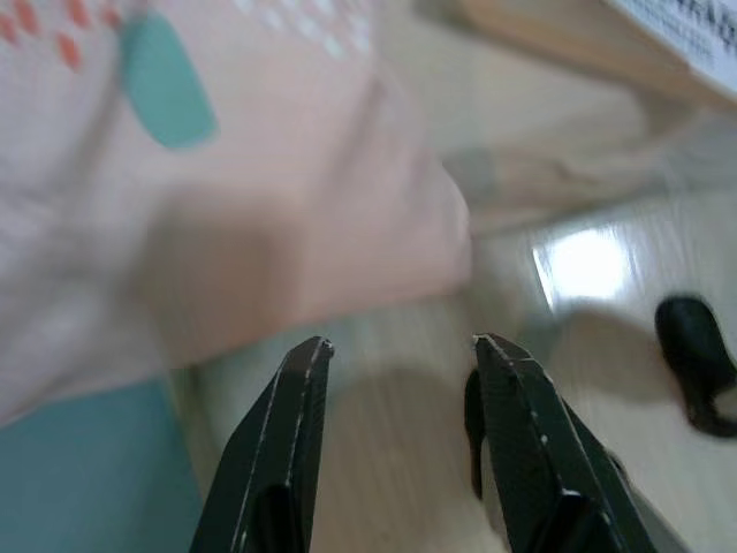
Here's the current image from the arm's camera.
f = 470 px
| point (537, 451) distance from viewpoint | 7 cm |
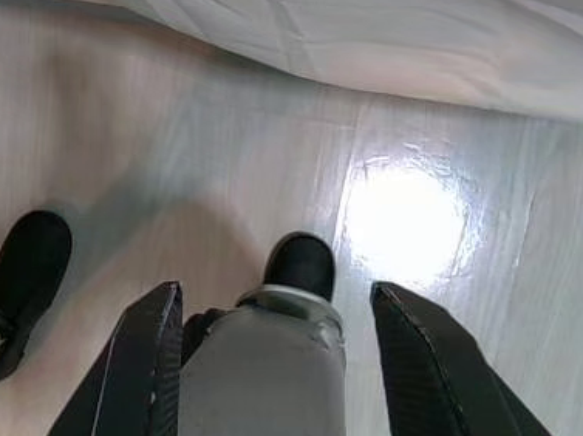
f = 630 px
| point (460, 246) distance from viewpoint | 63 cm |
